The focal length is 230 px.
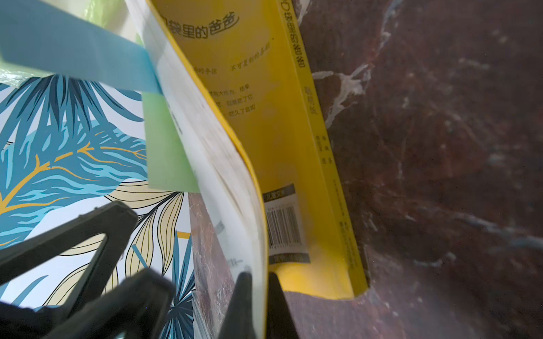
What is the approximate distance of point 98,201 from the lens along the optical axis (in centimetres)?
56.3

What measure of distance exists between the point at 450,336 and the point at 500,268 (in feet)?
0.101

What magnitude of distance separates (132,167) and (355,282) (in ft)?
2.092

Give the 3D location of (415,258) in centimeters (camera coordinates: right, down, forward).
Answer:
(5.5, 3.1, 9.6)

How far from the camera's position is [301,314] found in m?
0.171

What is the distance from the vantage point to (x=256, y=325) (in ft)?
0.233

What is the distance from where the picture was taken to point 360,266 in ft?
0.389

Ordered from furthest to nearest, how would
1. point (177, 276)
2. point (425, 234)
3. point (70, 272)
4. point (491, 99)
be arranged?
1. point (177, 276)
2. point (70, 272)
3. point (425, 234)
4. point (491, 99)

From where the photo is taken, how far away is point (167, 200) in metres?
0.643

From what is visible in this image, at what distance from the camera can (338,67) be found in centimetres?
11.8

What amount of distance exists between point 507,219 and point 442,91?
4.0 centimetres

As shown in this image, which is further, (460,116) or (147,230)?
(147,230)

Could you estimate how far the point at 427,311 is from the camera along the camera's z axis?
9.5 cm

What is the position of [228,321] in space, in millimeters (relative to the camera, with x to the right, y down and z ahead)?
(-13, 41, 71)

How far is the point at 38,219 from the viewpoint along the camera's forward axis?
0.506 meters

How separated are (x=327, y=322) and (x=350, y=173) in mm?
87

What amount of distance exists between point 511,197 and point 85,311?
0.403 feet

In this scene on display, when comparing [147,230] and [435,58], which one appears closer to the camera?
[435,58]

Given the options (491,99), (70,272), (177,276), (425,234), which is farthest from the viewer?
(177,276)

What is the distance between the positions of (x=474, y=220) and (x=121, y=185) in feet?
2.243

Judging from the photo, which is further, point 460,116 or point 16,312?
point 16,312

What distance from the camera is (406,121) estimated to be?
9.2 centimetres

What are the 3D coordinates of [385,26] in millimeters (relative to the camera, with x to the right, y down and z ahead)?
(46, -54, 94)
